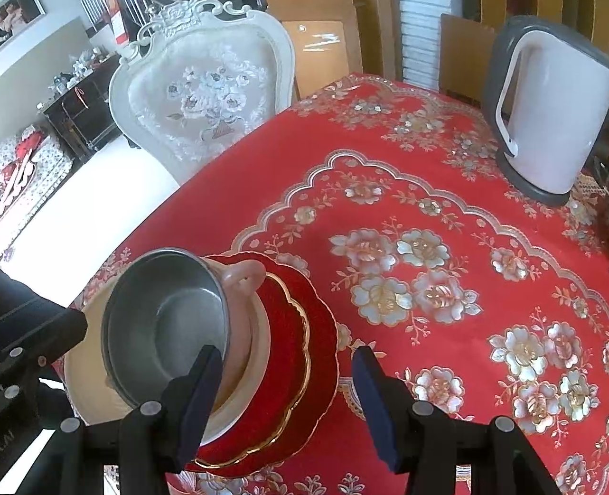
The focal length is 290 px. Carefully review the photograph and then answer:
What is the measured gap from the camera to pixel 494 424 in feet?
0.20

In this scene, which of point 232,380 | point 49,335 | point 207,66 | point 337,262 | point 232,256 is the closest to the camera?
point 49,335

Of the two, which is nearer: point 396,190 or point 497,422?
point 497,422

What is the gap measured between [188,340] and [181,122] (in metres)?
0.67

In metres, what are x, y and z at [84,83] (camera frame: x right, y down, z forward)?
(-2.092, -1.698, 1.929)

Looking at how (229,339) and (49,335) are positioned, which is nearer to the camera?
(49,335)

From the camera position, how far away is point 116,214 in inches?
64.89

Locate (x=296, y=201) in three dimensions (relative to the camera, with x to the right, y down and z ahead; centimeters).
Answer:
(-1.0, -5.8, 37.0)

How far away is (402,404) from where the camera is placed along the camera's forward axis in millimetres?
78

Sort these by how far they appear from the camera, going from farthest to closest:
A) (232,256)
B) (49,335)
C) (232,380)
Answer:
(232,256) → (232,380) → (49,335)

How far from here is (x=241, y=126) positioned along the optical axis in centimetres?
74.9

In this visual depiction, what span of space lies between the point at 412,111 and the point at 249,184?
322mm

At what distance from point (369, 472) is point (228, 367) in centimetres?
16.6

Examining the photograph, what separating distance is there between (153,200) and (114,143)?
4.791 feet

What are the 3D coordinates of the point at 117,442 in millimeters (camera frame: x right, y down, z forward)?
(-52, 54, 56)

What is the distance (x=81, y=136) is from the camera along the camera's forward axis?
7.216ft

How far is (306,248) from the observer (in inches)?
12.82

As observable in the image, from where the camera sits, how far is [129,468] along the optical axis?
4.4cm

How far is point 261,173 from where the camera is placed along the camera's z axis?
0.42 m

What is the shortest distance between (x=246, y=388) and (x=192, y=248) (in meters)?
0.26

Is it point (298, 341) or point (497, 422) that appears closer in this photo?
point (497, 422)

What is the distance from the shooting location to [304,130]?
0.47m

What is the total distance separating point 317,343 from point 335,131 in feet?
1.20
